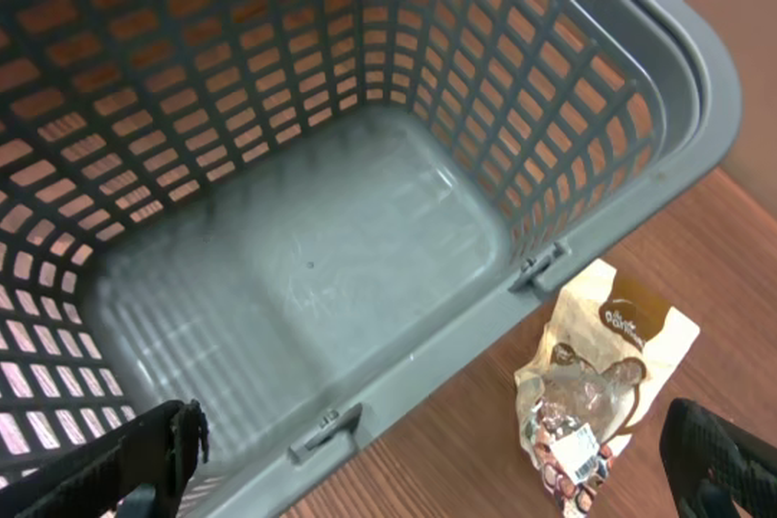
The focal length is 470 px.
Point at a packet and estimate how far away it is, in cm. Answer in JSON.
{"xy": [619, 337], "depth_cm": 43.5}
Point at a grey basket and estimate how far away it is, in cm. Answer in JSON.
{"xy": [292, 264], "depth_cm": 43.4}
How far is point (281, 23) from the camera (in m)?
0.351
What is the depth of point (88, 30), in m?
0.270
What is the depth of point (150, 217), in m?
0.416
